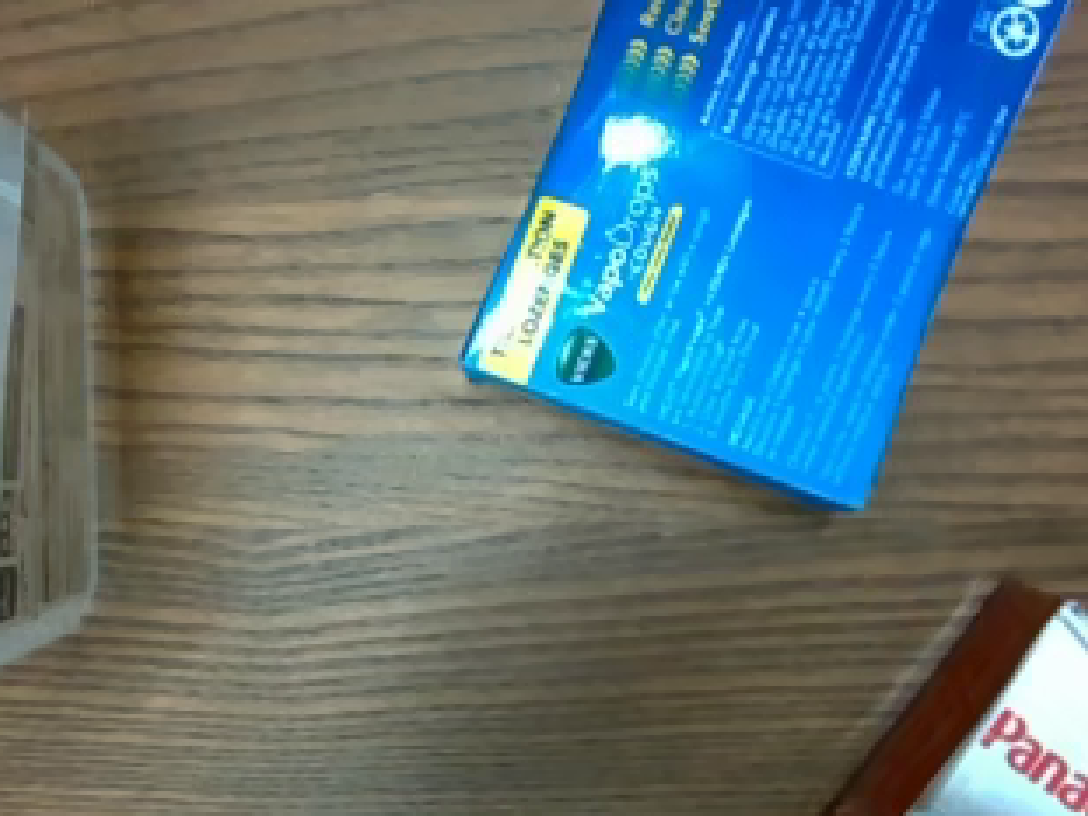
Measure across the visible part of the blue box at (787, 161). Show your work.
Physical size ≈ 7.6 cm
Edges: (580, 80), (962, 229)
Apparent size = √((962 − 580)² + (229 − 80)²) = 410 px
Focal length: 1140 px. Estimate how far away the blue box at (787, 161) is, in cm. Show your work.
Distance from the camera = focal length × physical size / apparent size = 1140 × 7.6 / 410 = 21.1 cm
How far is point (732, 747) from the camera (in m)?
0.247
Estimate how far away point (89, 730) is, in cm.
26.5
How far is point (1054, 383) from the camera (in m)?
0.235
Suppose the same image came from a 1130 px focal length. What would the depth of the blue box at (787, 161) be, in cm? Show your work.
Distance from the camera = focal length × physical size / apparent size = 1130 × 7.6 / 410 = 20.9 cm
